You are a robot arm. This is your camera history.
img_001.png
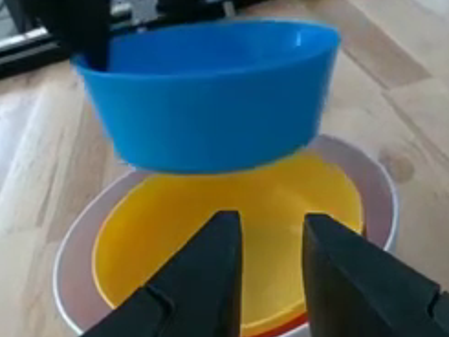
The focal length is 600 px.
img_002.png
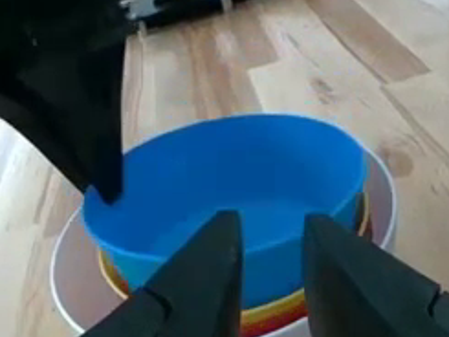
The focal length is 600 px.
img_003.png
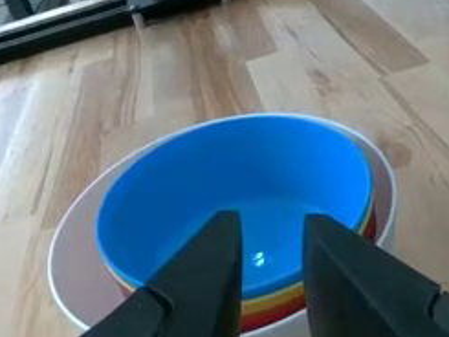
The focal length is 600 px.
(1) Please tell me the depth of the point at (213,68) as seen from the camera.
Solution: About 54 centimeters.
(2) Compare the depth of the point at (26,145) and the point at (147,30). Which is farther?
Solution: The point at (147,30) lies farther out.
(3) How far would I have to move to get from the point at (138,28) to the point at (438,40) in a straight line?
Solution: It comes to 35 centimeters.
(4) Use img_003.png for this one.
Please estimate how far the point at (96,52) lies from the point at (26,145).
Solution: It's about 19 centimeters.
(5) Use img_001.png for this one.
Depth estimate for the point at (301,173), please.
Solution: Somewhere near 29 centimeters.
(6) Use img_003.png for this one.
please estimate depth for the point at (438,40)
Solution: 47 centimeters or so.
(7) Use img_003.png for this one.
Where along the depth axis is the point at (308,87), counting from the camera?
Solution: About 46 centimeters from the camera.
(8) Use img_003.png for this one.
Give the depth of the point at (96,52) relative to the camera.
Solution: It's 66 centimeters away.
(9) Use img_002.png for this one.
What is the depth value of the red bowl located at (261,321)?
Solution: Estimated at 21 centimeters.
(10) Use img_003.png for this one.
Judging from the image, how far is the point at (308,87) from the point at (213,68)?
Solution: Best guess: 11 centimeters.
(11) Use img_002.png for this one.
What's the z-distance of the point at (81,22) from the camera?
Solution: Around 23 centimeters.
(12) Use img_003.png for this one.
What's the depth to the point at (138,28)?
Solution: Looks like 69 centimeters.
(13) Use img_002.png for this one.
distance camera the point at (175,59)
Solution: Maybe 60 centimeters.
